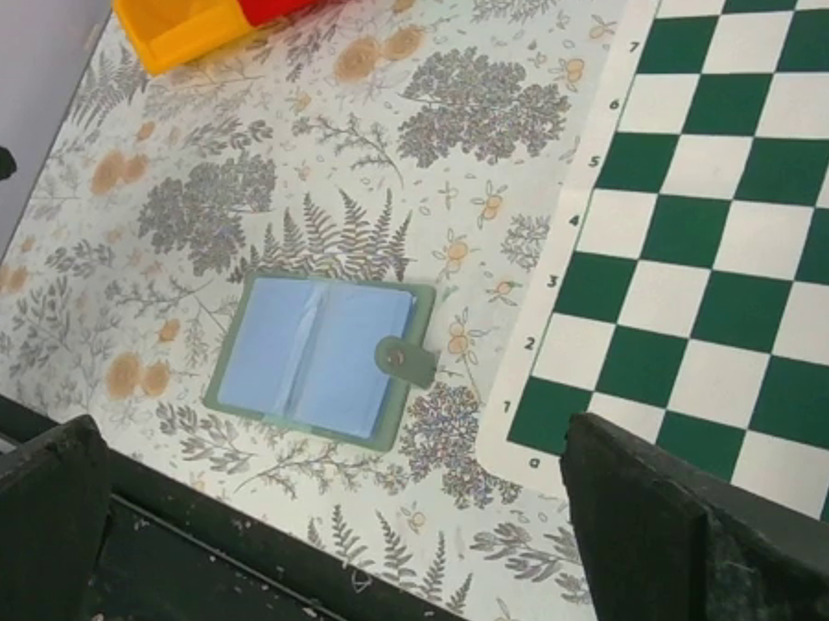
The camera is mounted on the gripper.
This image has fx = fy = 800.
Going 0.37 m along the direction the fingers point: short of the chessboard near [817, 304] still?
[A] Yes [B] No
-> [B]
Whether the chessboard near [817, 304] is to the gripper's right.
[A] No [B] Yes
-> [B]
